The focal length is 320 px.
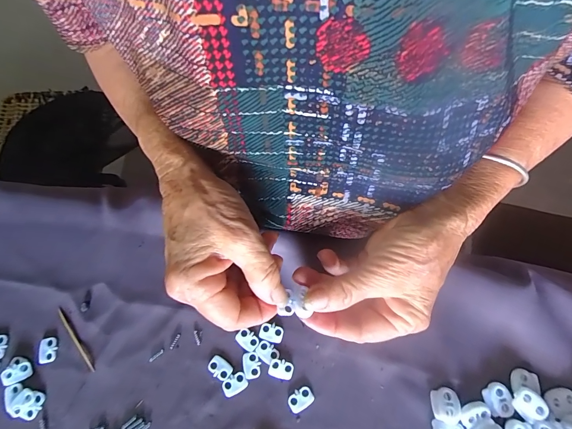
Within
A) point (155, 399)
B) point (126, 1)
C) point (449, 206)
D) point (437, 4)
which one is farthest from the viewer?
point (155, 399)

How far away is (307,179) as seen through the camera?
23.4 centimetres

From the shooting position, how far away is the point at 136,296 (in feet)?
0.888

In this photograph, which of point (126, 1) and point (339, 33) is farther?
point (126, 1)

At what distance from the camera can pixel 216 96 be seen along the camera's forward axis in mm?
179

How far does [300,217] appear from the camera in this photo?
0.256 metres

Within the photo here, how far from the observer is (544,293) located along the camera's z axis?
0.848 feet

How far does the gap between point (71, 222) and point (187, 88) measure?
0.190 metres

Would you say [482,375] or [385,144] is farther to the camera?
[482,375]

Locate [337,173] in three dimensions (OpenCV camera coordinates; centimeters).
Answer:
(3.5, -2.9, 22.1)

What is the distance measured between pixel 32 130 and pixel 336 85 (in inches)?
28.78

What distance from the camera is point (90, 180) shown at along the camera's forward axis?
606 millimetres

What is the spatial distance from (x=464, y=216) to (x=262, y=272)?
0.137 m

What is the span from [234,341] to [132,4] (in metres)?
0.234

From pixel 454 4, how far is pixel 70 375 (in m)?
0.338

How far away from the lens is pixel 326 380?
0.244 m

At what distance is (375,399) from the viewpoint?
23.9 cm

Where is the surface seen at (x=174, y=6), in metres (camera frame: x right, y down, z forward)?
(-0.052, -0.098, 0.149)

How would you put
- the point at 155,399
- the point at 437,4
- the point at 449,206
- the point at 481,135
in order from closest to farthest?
the point at 437,4, the point at 481,135, the point at 449,206, the point at 155,399

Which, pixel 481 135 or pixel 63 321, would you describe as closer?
pixel 481 135

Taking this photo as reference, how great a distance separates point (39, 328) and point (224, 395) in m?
0.161

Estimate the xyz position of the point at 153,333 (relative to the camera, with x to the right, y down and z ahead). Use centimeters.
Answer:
(-10.7, 9.6, 25.8)

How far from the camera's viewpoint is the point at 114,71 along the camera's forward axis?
25.9 centimetres
